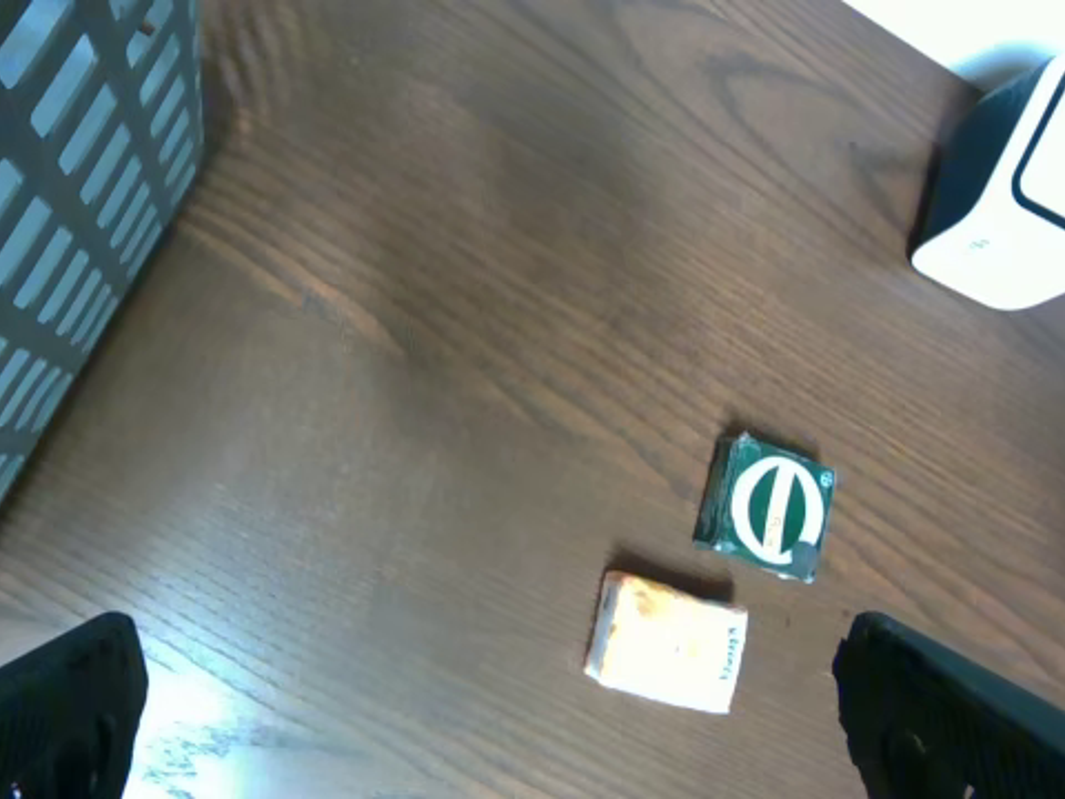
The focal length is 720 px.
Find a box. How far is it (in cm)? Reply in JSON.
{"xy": [671, 644], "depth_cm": 35.0}
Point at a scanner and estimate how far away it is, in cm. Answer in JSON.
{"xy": [1035, 180], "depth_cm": 39.7}
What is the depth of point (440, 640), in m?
0.356
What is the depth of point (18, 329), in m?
0.236
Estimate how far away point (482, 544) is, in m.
0.367
